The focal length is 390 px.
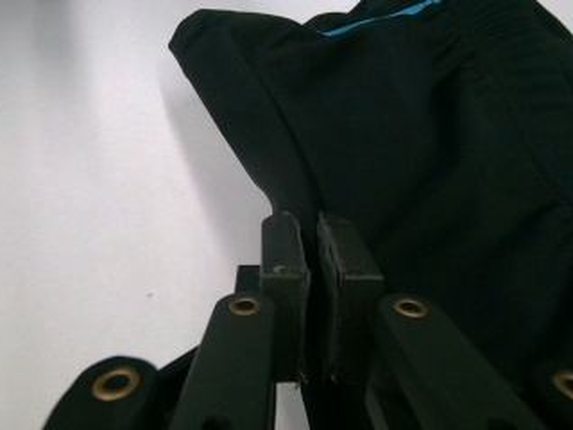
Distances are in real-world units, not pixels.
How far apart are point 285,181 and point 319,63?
0.193 feet

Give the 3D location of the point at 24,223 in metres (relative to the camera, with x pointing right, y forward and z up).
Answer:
(-0.099, 0.141, -0.003)

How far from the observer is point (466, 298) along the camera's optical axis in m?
0.10

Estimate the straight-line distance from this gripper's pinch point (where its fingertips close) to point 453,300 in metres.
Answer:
0.04

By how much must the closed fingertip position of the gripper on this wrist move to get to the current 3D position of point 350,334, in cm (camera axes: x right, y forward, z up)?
(0.8, -4.5, -1.4)

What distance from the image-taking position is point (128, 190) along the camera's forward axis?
148 mm

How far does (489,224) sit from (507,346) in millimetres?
32

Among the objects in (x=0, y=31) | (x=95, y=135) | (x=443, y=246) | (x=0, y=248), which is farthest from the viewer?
(x=0, y=31)

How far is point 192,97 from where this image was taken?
16.9 cm

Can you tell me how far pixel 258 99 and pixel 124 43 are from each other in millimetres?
104

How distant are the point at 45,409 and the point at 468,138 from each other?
0.510 ft

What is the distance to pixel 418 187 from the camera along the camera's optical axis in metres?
0.12

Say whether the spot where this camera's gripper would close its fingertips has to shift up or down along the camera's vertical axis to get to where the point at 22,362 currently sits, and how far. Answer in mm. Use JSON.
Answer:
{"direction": "down", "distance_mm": 41}

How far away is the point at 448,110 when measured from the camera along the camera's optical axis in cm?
13.3

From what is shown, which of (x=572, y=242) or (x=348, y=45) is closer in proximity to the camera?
(x=572, y=242)

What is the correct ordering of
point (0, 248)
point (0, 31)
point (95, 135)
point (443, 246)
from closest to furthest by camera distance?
point (443, 246)
point (0, 248)
point (95, 135)
point (0, 31)

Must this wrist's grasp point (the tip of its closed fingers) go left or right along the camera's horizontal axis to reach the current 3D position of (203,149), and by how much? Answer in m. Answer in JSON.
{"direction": "left", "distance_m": 0.037}

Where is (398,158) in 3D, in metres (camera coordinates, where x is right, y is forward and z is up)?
(0.034, 0.122, 0.017)

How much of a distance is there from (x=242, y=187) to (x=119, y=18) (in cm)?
11.9

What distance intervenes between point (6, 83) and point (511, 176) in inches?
8.21

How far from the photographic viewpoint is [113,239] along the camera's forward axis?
0.457ft

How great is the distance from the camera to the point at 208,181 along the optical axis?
15.1 cm

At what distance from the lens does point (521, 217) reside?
0.363 feet

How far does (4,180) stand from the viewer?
149 mm

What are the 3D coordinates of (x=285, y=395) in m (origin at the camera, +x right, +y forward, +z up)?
(0.000, 0.107, -0.049)

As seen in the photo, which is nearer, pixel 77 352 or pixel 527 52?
pixel 77 352
